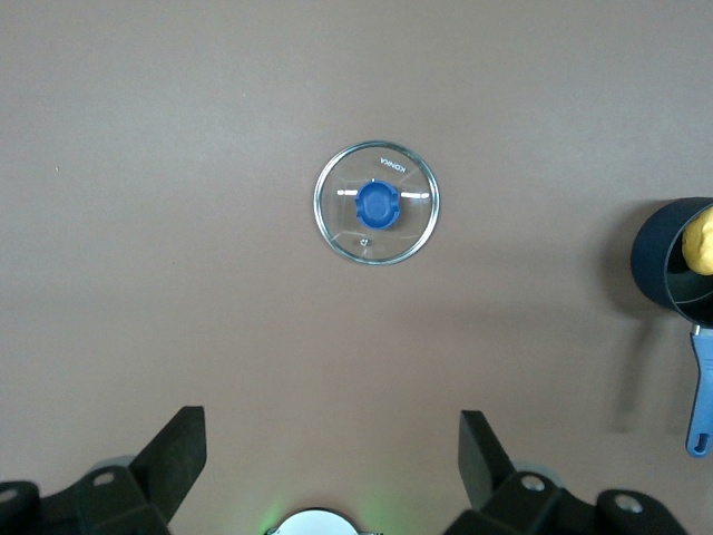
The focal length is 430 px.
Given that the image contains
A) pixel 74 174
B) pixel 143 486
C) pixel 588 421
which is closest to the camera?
pixel 143 486

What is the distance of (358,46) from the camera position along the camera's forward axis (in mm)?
566

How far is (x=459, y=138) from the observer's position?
58.6 centimetres

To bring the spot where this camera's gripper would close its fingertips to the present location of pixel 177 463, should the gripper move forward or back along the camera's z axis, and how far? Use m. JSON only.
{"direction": "back", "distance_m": 0.035}

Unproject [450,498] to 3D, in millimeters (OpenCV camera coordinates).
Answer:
(146, 365, 691)

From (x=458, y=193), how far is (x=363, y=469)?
0.45 metres

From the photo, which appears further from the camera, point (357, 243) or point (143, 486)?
point (357, 243)

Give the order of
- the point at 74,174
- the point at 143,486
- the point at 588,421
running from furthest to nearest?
the point at 588,421, the point at 74,174, the point at 143,486

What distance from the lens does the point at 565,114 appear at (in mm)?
577

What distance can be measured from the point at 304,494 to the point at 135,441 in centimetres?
28.4

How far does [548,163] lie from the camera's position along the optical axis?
590 mm

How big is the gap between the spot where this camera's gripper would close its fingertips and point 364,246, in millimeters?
463

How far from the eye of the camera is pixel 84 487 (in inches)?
4.05

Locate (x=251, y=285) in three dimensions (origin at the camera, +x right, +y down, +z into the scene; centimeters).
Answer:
(-15.9, 2.0, 63.2)

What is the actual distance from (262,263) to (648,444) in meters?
0.66

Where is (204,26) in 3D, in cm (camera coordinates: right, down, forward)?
(-20.6, -32.5, 56.6)

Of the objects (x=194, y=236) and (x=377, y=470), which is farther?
(x=377, y=470)

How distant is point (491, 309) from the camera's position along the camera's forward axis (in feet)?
2.07

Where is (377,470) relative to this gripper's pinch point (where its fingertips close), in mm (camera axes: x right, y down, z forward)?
(38, 254, 521)

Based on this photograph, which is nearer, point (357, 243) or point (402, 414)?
point (357, 243)

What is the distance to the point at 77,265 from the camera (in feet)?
2.07

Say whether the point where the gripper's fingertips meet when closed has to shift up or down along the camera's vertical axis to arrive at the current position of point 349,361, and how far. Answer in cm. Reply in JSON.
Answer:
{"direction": "down", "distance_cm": 7.2}

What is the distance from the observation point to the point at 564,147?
58.5cm

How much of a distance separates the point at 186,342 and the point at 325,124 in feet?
1.25

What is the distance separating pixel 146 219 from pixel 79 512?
58.9cm

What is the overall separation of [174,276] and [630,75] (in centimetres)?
68.7

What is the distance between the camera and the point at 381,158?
593 mm
